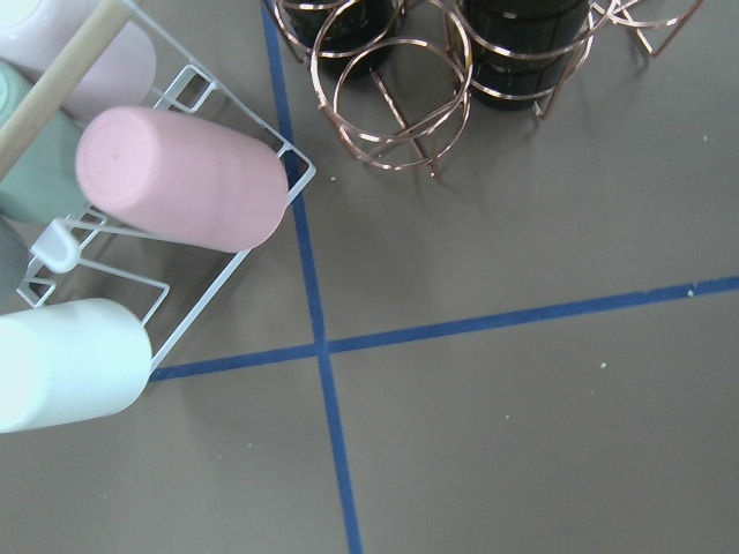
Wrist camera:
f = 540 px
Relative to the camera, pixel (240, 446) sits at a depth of 41 centimeters.
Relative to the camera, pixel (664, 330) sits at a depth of 37 centimeters.
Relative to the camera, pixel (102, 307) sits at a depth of 32 centimeters.
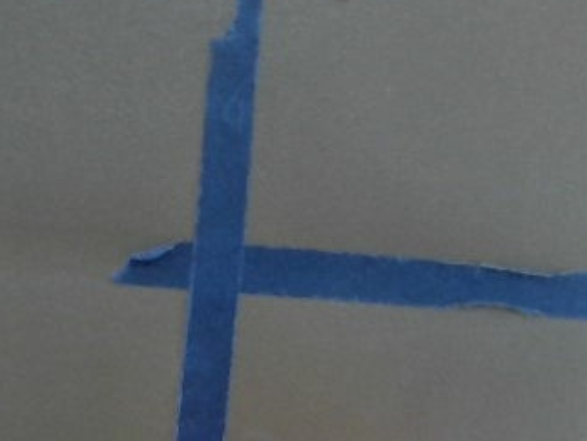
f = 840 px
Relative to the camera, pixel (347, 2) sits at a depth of 17 centimeters.
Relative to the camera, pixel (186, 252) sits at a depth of 17 centimeters.
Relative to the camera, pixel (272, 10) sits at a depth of 17 centimeters.
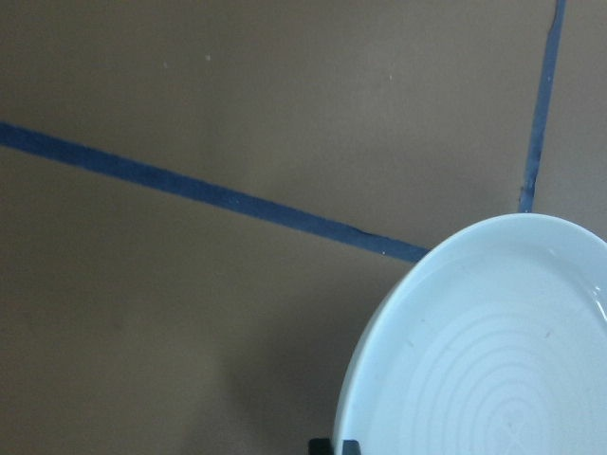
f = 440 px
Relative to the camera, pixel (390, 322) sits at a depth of 17 centimeters.
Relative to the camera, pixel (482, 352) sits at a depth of 19 centimeters.
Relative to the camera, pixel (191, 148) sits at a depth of 20 centimeters.
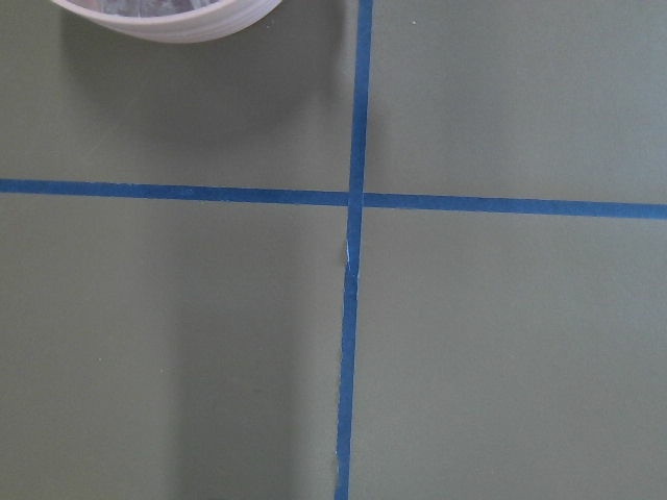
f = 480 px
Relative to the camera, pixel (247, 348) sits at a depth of 34 centimeters.
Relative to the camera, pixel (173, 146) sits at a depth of 34 centimeters.
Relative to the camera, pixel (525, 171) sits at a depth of 33 centimeters.
